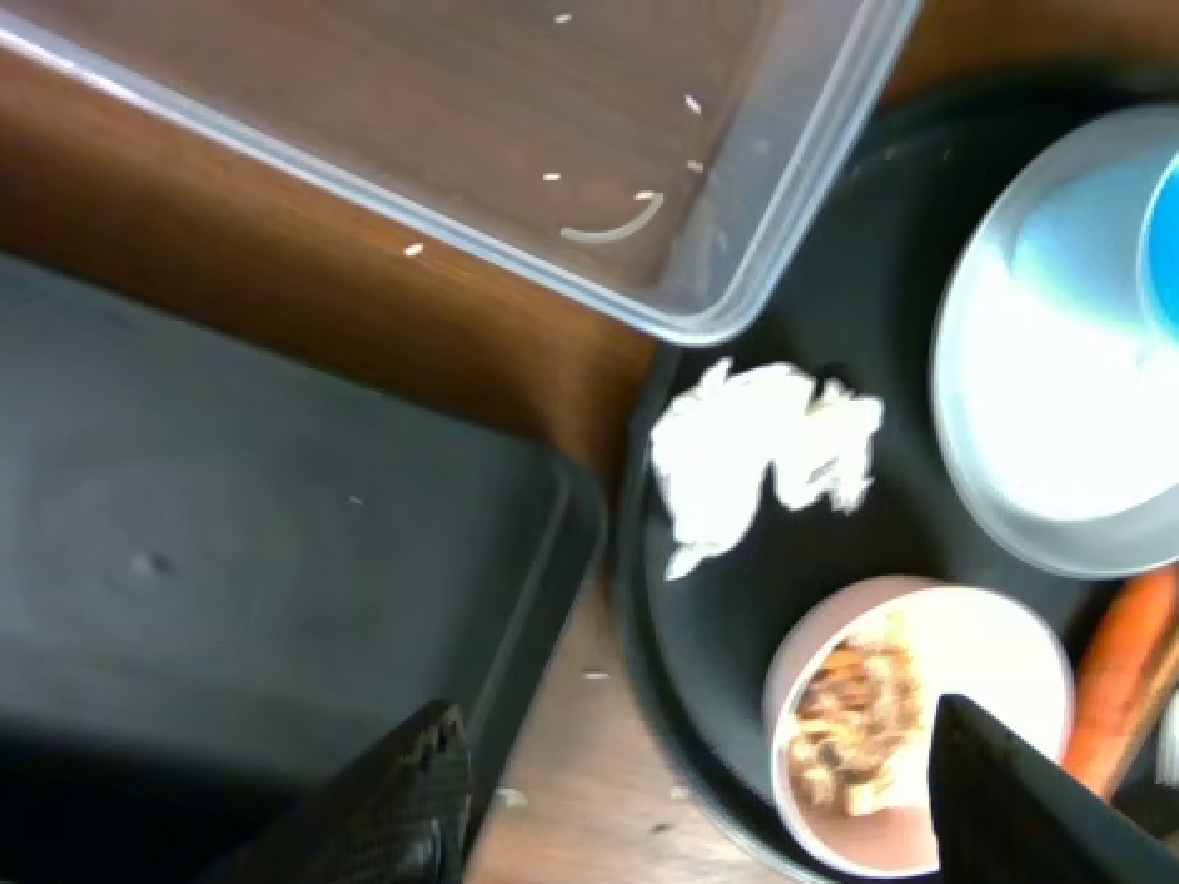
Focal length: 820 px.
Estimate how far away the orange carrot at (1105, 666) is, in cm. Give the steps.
Actual size ≈ 2.5 cm
Endpoints: (1085, 658), (1141, 680)
Apparent size = sqrt((1141 - 1085)^2 + (680 - 658)^2) = 60 px
Distance = focal length * actual size / apparent size = 820 * 2.5 / 60 = 34.2 cm
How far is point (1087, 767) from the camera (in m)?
0.352
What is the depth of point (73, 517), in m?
0.267
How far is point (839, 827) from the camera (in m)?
0.319
